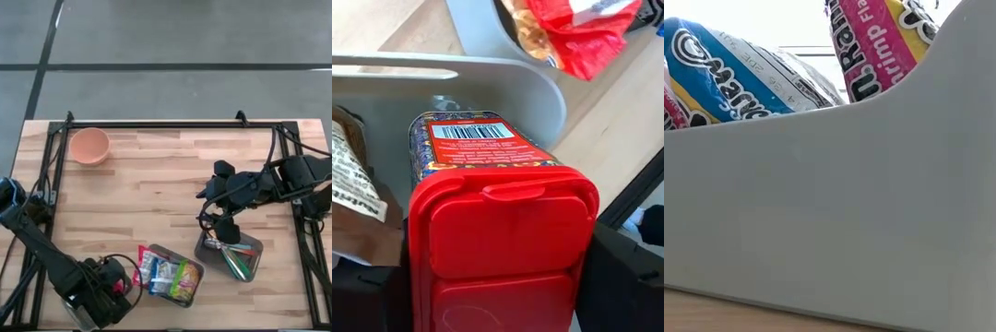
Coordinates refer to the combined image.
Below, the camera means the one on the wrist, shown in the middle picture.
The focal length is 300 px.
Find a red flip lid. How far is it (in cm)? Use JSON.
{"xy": [502, 230], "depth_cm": 6.6}
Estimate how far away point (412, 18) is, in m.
0.17
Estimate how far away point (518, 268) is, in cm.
7.1
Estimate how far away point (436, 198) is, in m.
0.06
